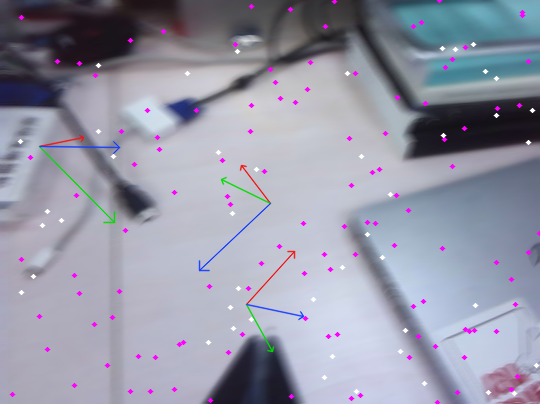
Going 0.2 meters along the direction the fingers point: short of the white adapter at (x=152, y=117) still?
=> yes
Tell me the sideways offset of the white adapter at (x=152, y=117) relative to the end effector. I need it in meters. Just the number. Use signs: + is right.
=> -0.166
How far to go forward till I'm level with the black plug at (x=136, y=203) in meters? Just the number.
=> 0.274
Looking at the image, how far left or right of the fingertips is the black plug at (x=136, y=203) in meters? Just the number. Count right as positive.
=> -0.151
